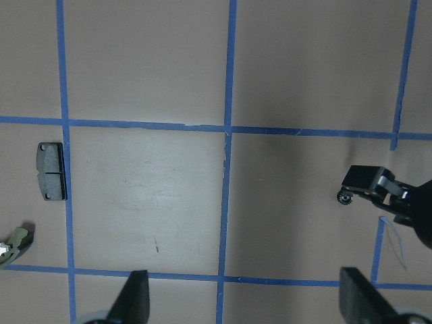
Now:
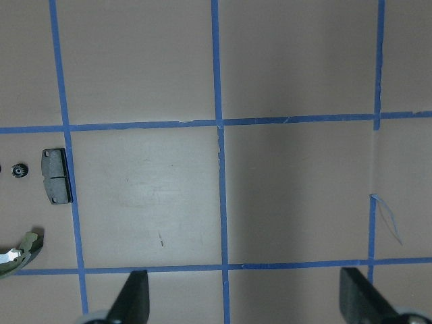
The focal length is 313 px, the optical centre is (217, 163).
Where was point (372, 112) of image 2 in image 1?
[390, 131]
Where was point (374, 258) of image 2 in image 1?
[377, 281]
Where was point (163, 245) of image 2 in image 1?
[158, 251]
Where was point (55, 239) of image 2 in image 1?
[46, 237]
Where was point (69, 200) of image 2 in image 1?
[63, 197]
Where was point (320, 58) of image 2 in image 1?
[340, 69]
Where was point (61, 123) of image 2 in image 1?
[59, 117]
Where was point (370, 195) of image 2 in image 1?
[379, 217]
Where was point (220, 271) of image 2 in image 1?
[215, 283]
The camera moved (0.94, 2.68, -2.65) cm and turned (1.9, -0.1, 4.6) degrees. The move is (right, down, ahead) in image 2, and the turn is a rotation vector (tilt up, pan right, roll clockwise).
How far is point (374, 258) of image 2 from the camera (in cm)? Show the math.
In image 1: (377, 281)
Lens distortion: small
Without the rotation = (377, 281) rotated by (-1.9, 0.1, -4.6) degrees = (389, 280)
Shift in y = 280 − 258 = 22 px
Pixels from centre = 280 − 163 = 117 px
Depth = (focal length × move down − pixels from centre × move ahead) / shift = (313 × 2.68 − 117 × (-2.65)) / 22 = (838.84 − (-310.05)) / 22 = 1148.89 / 22 = 52.2 cm
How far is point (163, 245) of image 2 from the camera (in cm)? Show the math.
In image 1: (158, 251)
Lens distortion: small
Without the rotation = (158, 251) rotated by (-1.9, 0.1, -4.6) degrees = (166, 267)
Shift in y = 267 − 245 = 22 px
Pixels from centre = 267 − 163 = 104 px
Depth = (focal length × move down − pixels from centre × move ahead) / shift = (313 × 2.68 − 104 × (-2.65)) / 22 = (838.84 − (-275.6)) / 22 = 1114.44 / 22 = 50.7 cm
